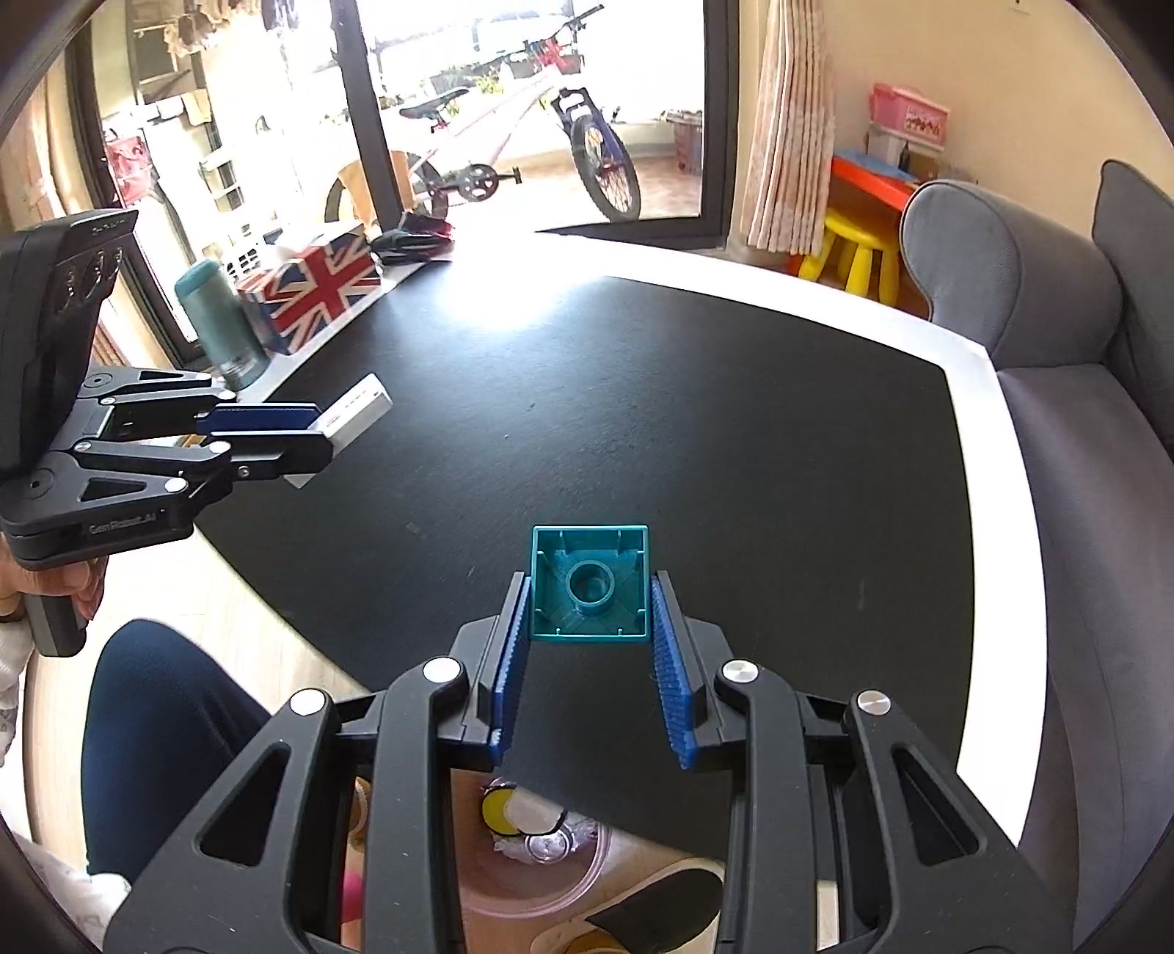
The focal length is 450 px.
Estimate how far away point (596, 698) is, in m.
0.205
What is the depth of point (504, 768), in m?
0.184
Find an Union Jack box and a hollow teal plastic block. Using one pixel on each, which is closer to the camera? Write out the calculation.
Union Jack box: pixel (291, 299), depth ≈ 40.7 cm
Hollow teal plastic block: pixel (588, 574), depth ≈ 12.0 cm
Compare the depths: 12.0 < 40.7
Answer: hollow teal plastic block
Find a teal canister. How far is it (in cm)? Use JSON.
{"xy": [218, 329], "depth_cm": 35.4}
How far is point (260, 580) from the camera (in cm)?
25.6
